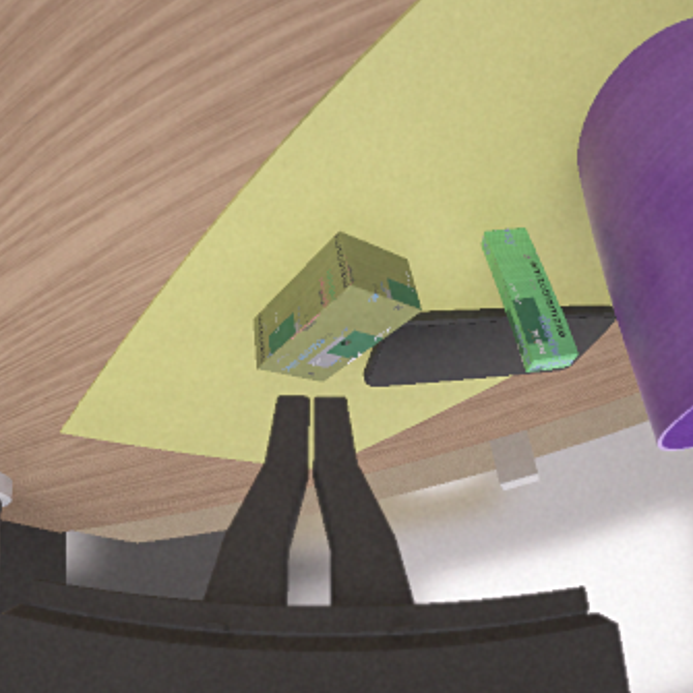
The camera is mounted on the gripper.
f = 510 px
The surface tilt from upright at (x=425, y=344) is 90 degrees.
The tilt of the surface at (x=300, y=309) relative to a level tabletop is 90 degrees.
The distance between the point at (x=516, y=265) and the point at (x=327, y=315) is 7.7cm.
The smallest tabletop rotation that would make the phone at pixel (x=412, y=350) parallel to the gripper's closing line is 4 degrees.
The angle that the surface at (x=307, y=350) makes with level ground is 0 degrees.
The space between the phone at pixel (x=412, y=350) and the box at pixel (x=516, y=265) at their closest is 4.9cm.
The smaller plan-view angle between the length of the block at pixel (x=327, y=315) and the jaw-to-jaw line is 56 degrees.
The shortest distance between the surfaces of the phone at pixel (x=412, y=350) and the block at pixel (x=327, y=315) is 2.1cm.
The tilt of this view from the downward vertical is 61 degrees.
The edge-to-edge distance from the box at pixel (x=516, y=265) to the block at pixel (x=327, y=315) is 3.2cm.
